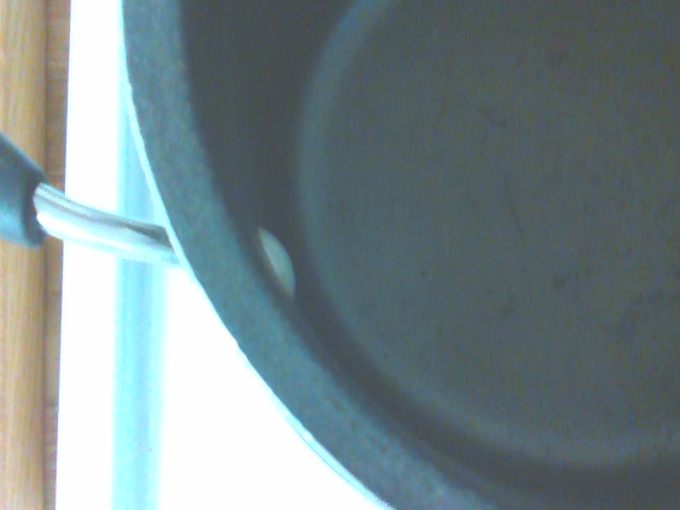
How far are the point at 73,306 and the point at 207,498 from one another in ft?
0.211

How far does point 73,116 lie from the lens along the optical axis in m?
0.215

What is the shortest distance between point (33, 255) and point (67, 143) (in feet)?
0.109

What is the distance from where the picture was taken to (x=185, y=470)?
0.206 metres

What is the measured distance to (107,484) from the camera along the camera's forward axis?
20.5 centimetres

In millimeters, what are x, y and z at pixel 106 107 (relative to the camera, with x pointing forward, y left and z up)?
(214, 66, 42)

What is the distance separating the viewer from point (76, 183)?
213mm

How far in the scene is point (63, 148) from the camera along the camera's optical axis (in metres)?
0.225

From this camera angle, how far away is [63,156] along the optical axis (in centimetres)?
22.5

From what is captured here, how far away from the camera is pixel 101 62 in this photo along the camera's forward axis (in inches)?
8.46

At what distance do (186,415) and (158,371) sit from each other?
0.014m

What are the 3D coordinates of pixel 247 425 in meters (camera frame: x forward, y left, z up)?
(0.207, 0.025, -0.047)

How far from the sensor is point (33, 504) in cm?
21.0

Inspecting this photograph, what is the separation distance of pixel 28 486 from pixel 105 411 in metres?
0.030

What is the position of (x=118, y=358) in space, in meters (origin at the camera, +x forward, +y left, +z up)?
(0.207, 0.061, -0.028)

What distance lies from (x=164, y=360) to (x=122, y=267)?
2.8 cm

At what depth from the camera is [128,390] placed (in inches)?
8.15

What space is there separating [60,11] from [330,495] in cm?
16.2
